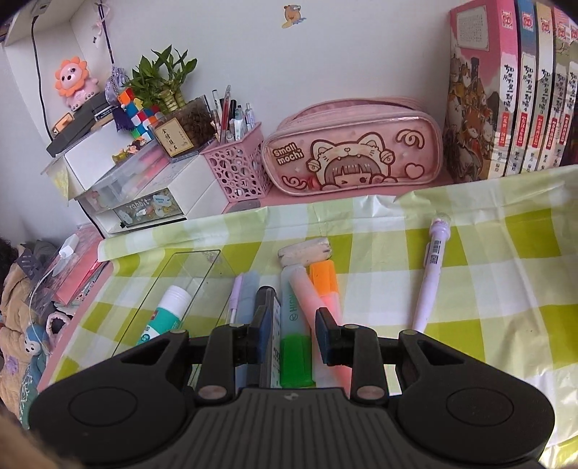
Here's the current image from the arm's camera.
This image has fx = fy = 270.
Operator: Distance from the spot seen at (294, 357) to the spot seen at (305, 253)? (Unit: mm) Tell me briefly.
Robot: ~105 mm
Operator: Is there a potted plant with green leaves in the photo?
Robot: Yes, a plant with green leaves is visible in the upper left part of the photo.
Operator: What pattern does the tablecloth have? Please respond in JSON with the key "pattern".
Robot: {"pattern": "striped"}
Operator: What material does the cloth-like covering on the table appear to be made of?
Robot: The covering appears to be made of fabric.
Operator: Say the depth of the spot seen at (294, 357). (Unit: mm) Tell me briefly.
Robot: About 179 mm from the camera.
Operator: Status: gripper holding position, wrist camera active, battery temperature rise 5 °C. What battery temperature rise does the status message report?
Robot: The status message reports a battery temperature rise of 5 °C.
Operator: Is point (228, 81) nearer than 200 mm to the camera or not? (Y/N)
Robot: N.
